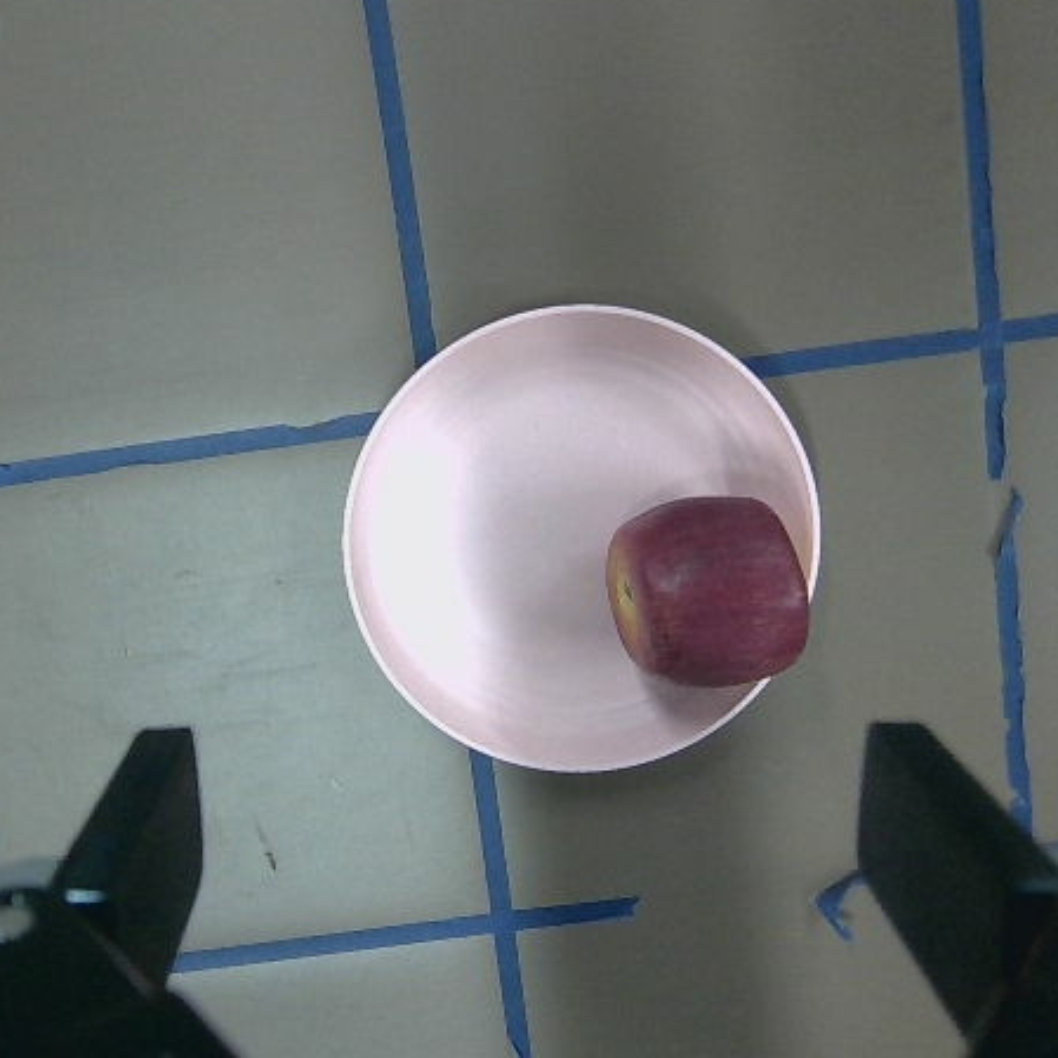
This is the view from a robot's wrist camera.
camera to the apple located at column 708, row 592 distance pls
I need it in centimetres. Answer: It's roughly 40.8 centimetres from the lens.
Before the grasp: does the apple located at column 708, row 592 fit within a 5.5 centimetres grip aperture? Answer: no
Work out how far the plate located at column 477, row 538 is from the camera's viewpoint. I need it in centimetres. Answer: 47.9 centimetres or so.
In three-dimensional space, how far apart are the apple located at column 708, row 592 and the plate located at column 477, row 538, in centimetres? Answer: It comes to 11.0 centimetres.
